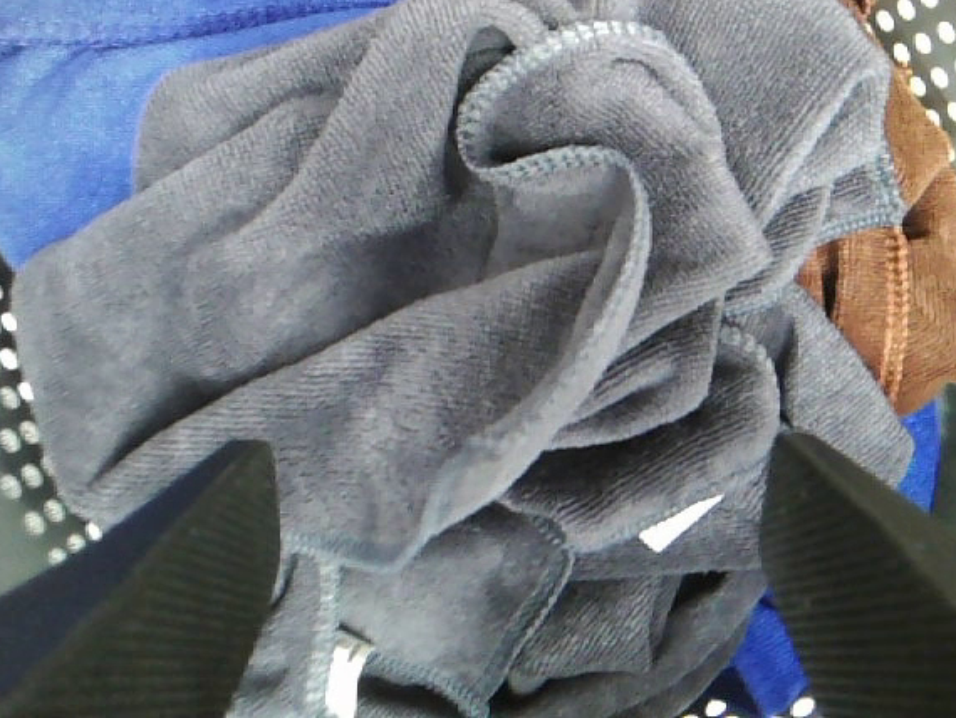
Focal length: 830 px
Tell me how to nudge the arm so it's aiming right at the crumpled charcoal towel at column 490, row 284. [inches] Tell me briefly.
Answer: Go 0.2 in left and 0.4 in up.
